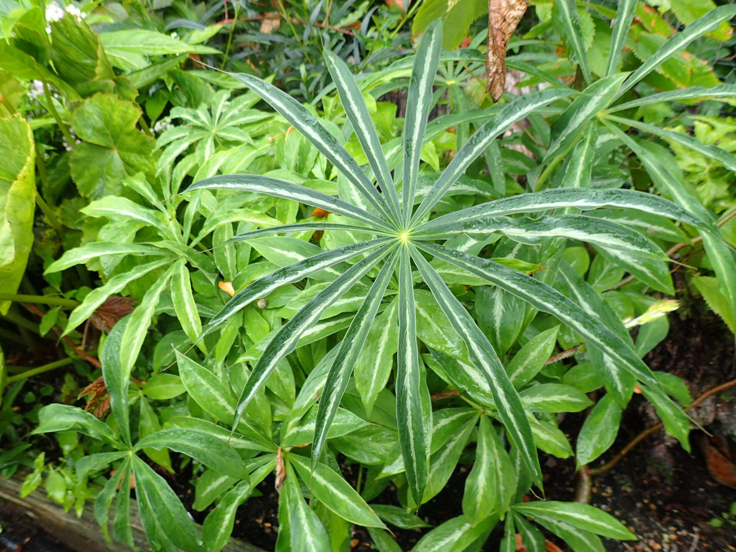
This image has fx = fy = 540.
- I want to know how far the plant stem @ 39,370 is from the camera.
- roughly 59.7 cm
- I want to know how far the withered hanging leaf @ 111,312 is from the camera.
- roughly 54.0 cm
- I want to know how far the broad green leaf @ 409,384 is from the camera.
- roughly 34.0 cm
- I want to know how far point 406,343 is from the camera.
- roughly 34.2 cm
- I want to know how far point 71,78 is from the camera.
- roughly 56.0 cm
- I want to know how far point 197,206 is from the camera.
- roughly 48.5 cm
